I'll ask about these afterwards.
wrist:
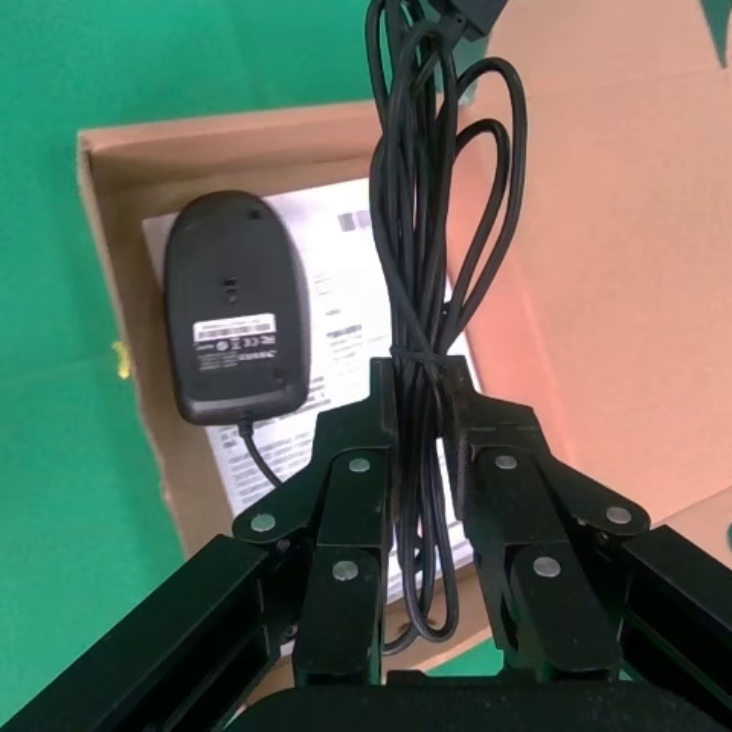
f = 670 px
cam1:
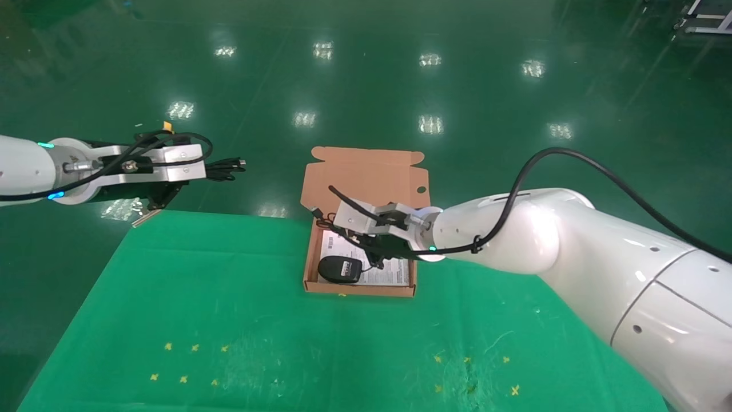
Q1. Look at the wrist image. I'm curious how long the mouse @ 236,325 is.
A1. Around 9.4 centimetres

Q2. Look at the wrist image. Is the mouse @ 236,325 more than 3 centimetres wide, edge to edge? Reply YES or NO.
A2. YES

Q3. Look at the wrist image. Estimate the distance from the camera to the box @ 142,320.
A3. Around 29.1 centimetres

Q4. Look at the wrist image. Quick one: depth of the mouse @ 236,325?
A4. Around 27.1 centimetres

